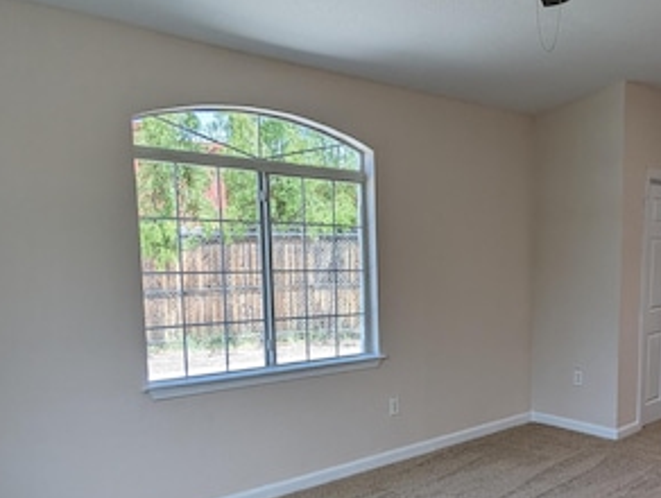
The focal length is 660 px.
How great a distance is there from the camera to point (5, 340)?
3234mm

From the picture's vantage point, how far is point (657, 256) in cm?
486

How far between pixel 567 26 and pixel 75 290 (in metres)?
2.84

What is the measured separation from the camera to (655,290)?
4852mm

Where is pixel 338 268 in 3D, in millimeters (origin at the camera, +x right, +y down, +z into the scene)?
(75, 132, 4288)

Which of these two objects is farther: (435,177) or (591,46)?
(435,177)

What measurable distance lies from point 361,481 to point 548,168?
2.81 metres

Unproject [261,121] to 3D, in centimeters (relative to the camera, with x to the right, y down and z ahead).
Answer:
(-34, -69, 404)

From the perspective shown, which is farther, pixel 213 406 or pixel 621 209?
pixel 621 209

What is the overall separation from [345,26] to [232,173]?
3.24 ft

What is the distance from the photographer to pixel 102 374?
11.3 feet

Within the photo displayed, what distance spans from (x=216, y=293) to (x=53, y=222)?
0.84 m

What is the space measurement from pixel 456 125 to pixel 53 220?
2.64 m

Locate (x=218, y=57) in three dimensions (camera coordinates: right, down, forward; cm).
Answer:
(-53, -96, 383)

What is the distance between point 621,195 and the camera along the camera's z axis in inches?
179

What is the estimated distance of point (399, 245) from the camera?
445 centimetres

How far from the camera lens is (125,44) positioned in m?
3.56

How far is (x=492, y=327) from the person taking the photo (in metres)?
4.94

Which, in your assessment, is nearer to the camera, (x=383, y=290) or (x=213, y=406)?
(x=213, y=406)

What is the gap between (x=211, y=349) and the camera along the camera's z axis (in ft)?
12.5

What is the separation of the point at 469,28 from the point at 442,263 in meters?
1.63
